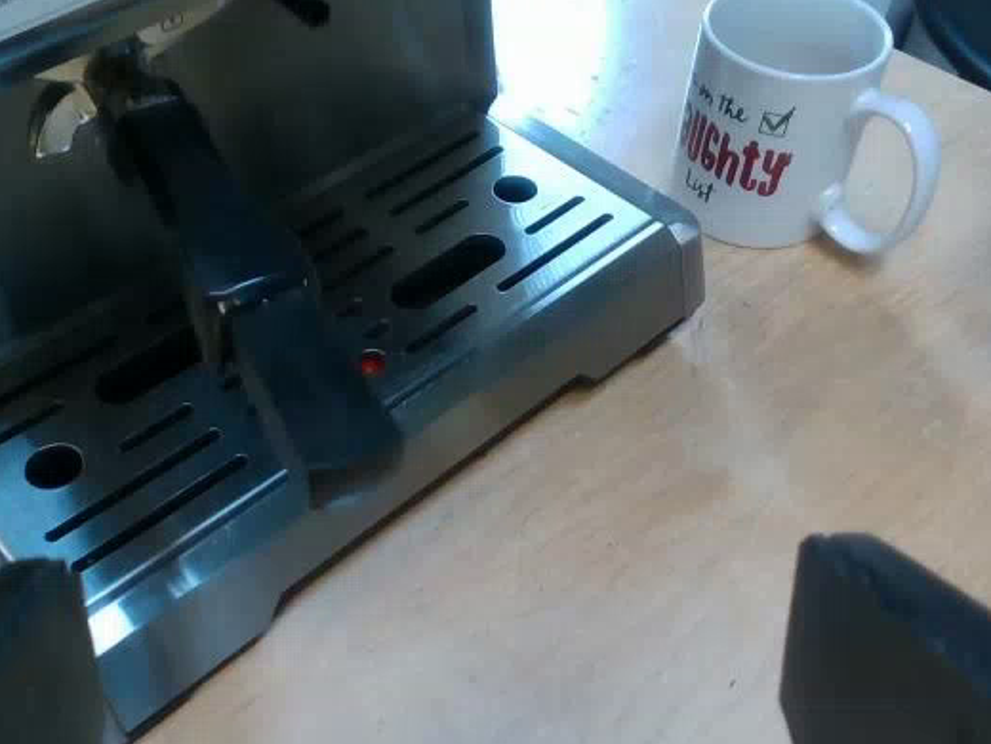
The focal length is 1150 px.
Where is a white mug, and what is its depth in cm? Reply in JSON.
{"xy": [788, 113], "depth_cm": 48.8}
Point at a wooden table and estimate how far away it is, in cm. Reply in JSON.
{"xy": [698, 519], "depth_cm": 44.3}
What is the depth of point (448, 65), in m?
0.504
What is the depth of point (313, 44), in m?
0.443
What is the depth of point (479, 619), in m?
0.413
